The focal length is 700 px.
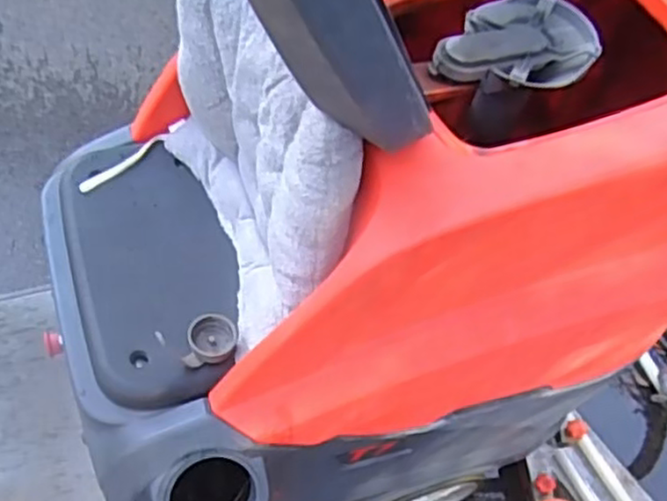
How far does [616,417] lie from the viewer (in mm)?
1641

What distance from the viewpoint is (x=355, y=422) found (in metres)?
0.860

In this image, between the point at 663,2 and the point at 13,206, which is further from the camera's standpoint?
the point at 13,206

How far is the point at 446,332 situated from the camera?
2.636 feet

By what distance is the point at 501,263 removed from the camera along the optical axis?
743 mm

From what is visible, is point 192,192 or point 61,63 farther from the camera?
point 61,63

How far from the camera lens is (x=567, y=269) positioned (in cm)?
80.1

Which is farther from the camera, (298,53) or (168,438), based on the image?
(168,438)

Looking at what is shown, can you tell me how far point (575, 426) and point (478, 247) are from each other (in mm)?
935

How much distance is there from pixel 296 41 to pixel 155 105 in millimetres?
508

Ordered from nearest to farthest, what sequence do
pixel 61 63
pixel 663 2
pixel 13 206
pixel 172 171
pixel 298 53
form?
pixel 298 53 < pixel 663 2 < pixel 172 171 < pixel 13 206 < pixel 61 63

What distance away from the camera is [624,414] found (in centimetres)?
165.6

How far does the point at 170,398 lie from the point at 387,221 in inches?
13.10

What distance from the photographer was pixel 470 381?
905 mm

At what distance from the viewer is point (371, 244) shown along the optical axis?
0.663 meters

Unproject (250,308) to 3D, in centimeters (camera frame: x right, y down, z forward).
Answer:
(-10.0, 7.0, 83.6)

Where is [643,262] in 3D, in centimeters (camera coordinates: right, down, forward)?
(35.0, 1.5, 83.3)

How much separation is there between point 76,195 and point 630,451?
1.332m

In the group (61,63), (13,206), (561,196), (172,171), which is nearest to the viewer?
(561,196)

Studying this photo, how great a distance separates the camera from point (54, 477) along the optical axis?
3.547 ft

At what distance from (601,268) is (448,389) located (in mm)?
235

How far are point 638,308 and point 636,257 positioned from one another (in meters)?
0.100

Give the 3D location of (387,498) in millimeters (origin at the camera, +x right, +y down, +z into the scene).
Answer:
(93, 432, 1214)
